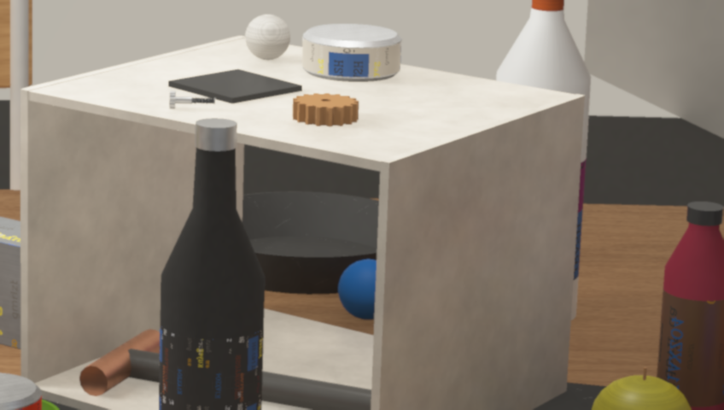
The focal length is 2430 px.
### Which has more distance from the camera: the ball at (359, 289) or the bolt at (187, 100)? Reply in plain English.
The ball.

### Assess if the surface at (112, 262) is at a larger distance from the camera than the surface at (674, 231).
no

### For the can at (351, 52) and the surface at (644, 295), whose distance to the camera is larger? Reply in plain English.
I'd go with the surface at (644, 295).

